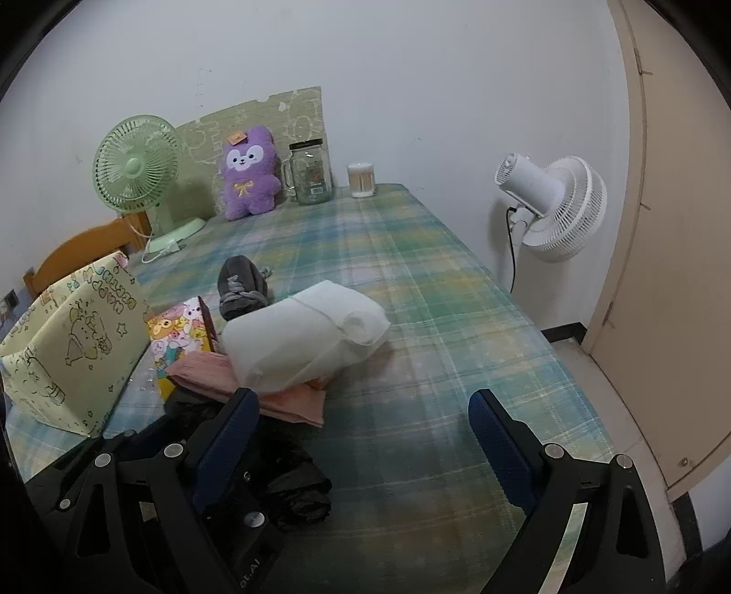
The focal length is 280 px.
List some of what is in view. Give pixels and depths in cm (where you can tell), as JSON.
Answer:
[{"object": "white fan", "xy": [553, 205], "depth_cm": 50.5}, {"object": "yellow cartoon tissue pack", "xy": [176, 341], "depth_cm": 16.9}, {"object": "folded pink cloth", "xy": [297, 405], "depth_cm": 14.2}, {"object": "yellow printed fabric box", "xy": [68, 352]}, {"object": "crumpled black fabric", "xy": [292, 484], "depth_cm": 9.7}]

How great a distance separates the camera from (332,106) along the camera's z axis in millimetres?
536

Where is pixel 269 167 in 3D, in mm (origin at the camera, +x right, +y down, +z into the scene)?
(-211, -331, 549)

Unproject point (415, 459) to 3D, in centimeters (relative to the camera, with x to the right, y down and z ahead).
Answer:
(2.7, 7.5, 13.1)

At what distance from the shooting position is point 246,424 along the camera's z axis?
9.8 centimetres

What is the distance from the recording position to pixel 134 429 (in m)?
0.149

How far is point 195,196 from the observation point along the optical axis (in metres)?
0.619

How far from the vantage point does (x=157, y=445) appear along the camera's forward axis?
106 mm

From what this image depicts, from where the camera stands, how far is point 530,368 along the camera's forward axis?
0.166 meters

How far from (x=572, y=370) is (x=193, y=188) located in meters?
1.533

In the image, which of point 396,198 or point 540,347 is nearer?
point 540,347

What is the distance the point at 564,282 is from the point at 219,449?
3.935 ft

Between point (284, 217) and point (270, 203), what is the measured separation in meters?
0.098

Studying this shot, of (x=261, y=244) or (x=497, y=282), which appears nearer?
(x=497, y=282)

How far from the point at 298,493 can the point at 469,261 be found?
0.276 m

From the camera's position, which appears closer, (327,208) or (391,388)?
(391,388)

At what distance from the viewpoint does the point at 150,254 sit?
0.510 m

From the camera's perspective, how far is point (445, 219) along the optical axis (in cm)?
73.2
